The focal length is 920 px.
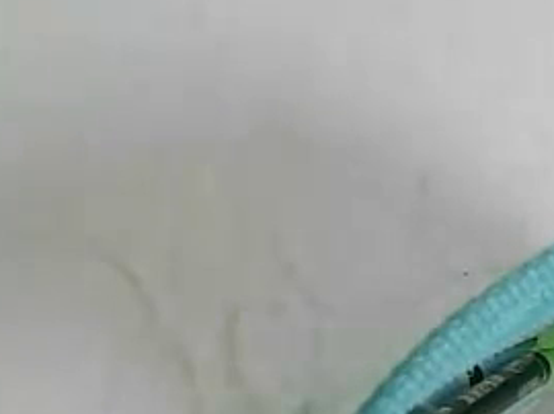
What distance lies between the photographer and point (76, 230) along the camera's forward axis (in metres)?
0.33

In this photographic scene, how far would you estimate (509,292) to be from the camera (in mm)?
135

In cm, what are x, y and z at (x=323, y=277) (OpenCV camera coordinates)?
(1.6, 2.4, 31.8)

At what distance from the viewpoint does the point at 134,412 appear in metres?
0.31

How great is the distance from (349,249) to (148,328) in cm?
7.4

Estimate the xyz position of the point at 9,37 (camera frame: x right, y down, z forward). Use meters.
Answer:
(-0.096, -0.061, 0.354)

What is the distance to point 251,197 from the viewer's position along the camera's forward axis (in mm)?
329

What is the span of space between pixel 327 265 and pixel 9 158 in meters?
0.12

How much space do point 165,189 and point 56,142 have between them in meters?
0.04

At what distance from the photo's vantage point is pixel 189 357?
1.031ft

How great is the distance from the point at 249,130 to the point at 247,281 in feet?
0.18

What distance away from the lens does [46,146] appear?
1.118 ft

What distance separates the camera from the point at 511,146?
0.33 meters

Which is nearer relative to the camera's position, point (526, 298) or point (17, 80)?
point (526, 298)

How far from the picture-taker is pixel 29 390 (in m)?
0.32

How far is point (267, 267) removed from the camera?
1.053 feet

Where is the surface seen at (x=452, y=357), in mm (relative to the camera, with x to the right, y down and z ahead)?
(25, 22, 130)

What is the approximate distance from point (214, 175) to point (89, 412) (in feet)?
0.30

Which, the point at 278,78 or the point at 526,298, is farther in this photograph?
the point at 278,78

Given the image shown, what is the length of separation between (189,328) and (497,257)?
10.8 cm
